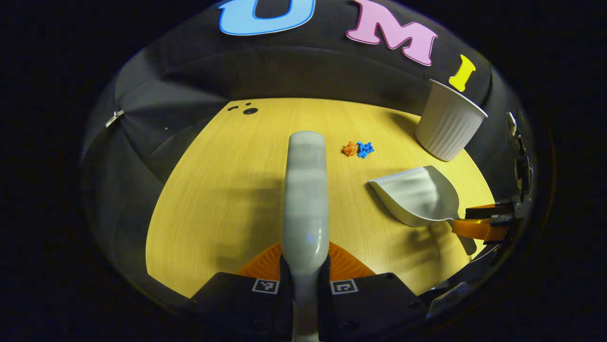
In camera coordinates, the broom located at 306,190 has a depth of 0.12 metres.
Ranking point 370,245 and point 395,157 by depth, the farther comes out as point 395,157.
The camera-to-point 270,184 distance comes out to 0.28 metres.
